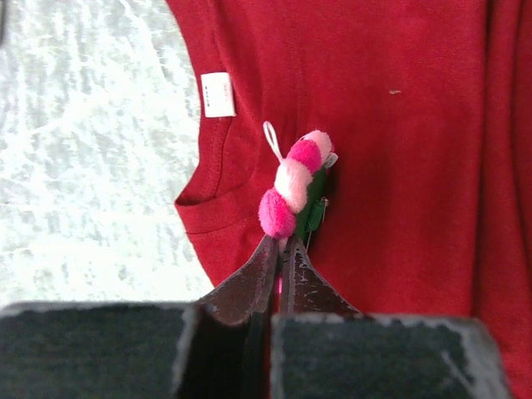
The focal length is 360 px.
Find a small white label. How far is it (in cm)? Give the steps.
Location: (217, 89)
Edge pixels: (216, 72), (220, 116)
Span in the image = sqrt((220 - 216)^2 + (116 - 72)^2) = 44 px
Real span: about 2.7 cm
Distance from the camera = focal length * real span / span in the image = 360 * 2.7 / 44 = 22.1 cm
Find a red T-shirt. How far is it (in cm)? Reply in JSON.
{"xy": [479, 100], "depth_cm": 14.6}
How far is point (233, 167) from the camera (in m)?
0.21
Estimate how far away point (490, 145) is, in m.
0.15
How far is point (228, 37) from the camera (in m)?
0.21
